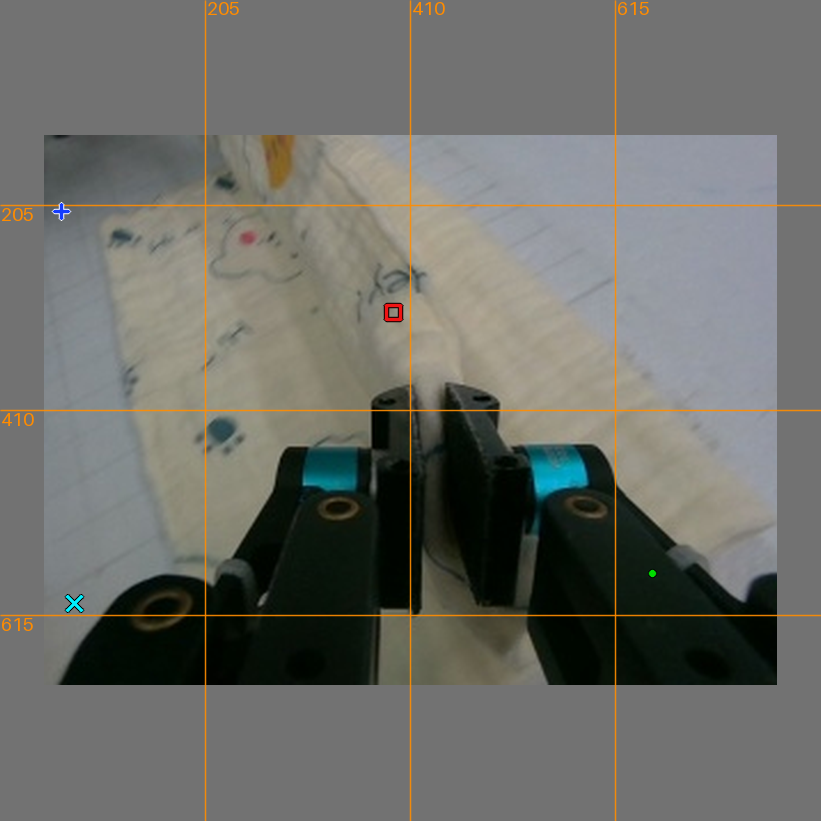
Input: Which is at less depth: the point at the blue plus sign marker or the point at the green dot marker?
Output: The point at the green dot marker.
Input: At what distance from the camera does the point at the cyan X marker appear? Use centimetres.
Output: Around 15.5 centimeters.
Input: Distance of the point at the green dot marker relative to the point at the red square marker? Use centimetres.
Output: Around 11.6 centimeters.
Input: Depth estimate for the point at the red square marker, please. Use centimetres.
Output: Around 15.6 centimeters.
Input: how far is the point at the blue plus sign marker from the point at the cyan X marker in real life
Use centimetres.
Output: Around 24.3 centimeters.
